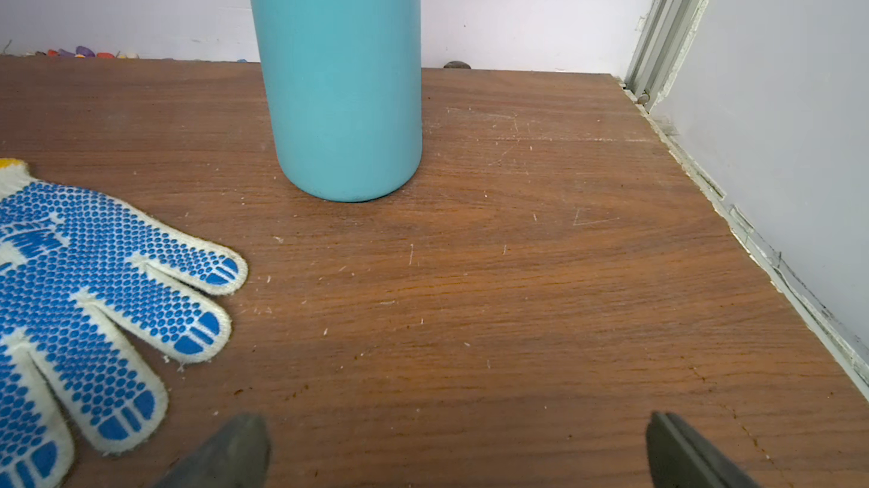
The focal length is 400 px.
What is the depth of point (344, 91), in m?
0.220
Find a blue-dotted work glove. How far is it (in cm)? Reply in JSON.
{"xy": [17, 310], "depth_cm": 18.8}
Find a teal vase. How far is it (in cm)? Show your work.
Pixel: (339, 48)
Endpoints: (255, 32), (420, 29)
Apparent size = √((420 - 255)² + (32 - 29)²) = 165 px
True size ≈ 8.9 cm
Depth = focal length · true size / apparent size = 400 · 8.9 / 165 = 21.6 cm
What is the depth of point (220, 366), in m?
0.187
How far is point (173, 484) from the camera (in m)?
0.078
